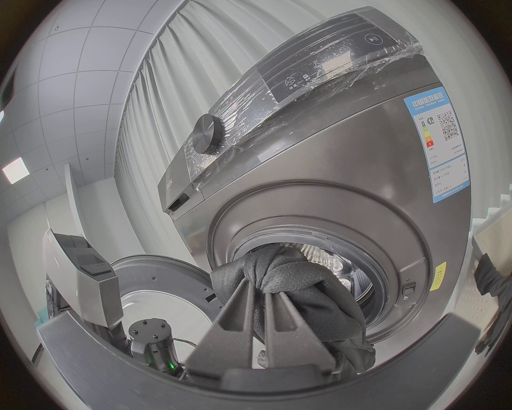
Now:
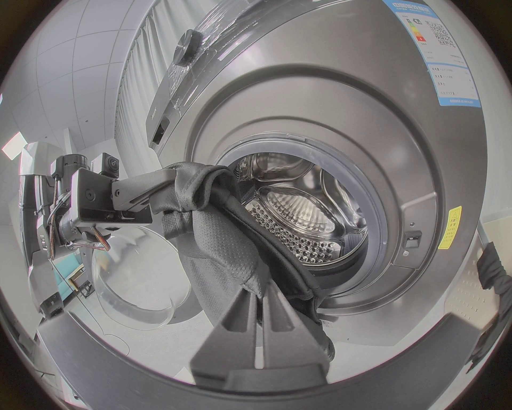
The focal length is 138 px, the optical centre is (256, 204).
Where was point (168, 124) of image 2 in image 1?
[187, 200]
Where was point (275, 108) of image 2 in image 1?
[299, 210]
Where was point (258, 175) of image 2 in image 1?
hidden
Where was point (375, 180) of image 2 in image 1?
[378, 258]
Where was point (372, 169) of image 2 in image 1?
[376, 251]
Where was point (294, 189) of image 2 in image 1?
hidden
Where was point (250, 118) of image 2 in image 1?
[276, 214]
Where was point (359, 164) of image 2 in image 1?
[366, 249]
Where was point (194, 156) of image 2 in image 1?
[215, 235]
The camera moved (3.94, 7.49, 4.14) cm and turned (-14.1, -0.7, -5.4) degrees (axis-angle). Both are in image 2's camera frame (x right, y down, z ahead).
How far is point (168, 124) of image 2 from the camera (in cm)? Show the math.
Match in image 1: (187, 200)
Lens distortion: too large to triangulate
Estimated depth ≈ 23.6 cm
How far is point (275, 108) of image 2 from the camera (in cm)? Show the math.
Match in image 1: (299, 210)
Lens distortion: too large to triangulate
Estimated depth ≈ 13.4 cm
